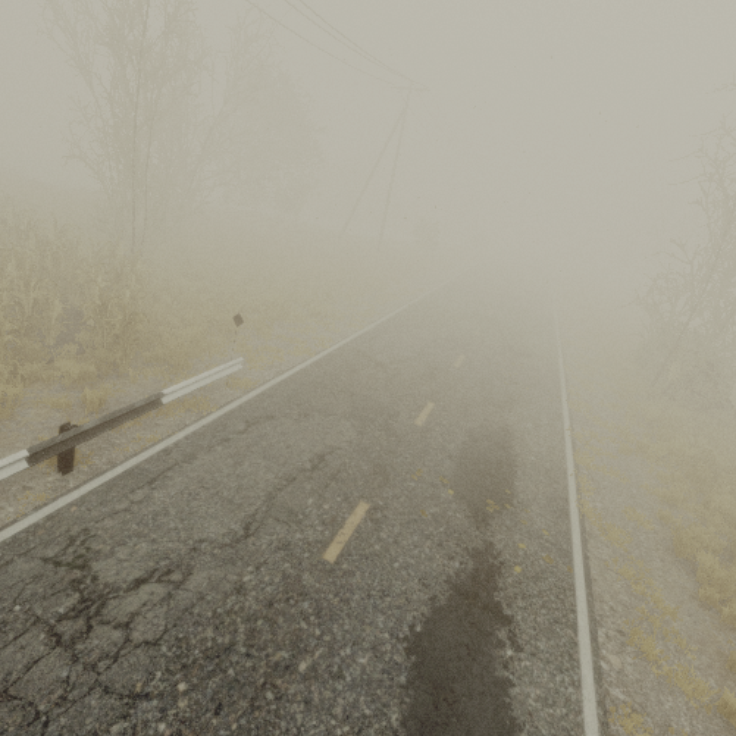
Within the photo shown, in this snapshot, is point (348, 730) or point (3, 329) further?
point (3, 329)

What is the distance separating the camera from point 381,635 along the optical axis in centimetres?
600

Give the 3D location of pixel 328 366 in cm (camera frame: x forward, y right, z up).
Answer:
(1340, -116, 6)

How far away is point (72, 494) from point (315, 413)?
5.04m

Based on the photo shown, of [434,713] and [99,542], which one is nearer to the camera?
[434,713]

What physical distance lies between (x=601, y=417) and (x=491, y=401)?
4.56m

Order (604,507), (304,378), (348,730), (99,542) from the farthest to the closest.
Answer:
(304,378)
(604,507)
(99,542)
(348,730)

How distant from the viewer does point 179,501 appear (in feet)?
23.3

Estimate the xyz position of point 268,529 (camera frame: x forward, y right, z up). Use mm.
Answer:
(7043, -1497, -2386)

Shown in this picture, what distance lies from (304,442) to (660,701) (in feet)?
21.4

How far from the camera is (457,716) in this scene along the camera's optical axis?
5.41m

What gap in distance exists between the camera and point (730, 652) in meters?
7.48

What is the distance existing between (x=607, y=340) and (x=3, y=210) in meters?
29.1

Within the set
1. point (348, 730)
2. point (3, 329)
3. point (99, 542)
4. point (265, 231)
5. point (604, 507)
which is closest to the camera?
point (348, 730)

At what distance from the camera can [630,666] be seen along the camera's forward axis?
7025mm

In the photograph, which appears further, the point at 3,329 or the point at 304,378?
the point at 304,378

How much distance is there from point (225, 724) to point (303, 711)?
2.56 feet

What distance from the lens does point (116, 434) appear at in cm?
850

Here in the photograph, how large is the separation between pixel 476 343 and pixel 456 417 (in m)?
7.68

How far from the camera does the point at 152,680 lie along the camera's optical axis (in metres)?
4.78

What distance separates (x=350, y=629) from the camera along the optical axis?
594 centimetres

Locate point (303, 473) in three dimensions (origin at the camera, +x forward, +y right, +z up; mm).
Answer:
(8486, -1176, -1881)
